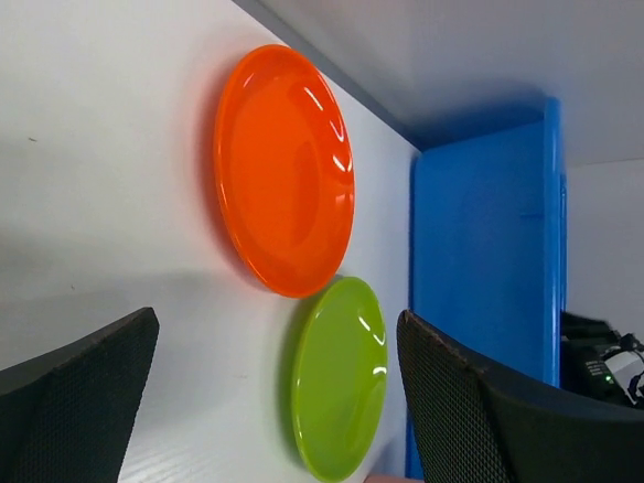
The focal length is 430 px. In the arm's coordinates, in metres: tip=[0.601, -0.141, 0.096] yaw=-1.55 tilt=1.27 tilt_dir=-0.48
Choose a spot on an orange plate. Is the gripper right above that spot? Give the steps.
Orange plate: at (283, 165)
Spot straight below the gripper: (138, 315)
Offset right in the picture ≈ 0.097 m
Offset up in the picture ≈ 0.095 m
Picture right, in the arm's axes = (cos(yaw), sin(yaw)) = (cos(-1.55), sin(-1.55)) = (0.021, -1.000)
Picture up, in the arm's axes = (-sin(yaw), cos(yaw)) = (1.000, 0.021)
Move = offset right × picture right + offset up × picture up = 0.097 × (0.021, -1.000) + 0.095 × (1.000, 0.021) = (0.097, -0.095) m
New position = tip + move = (0.601, -0.141) + (0.097, -0.095) = (0.698, -0.236) m
Length of the move = √(0.097² + (-0.095)²) = 0.136 m
Lined up (within 0.02 m)? 0.136 ≥ 0.02, so no
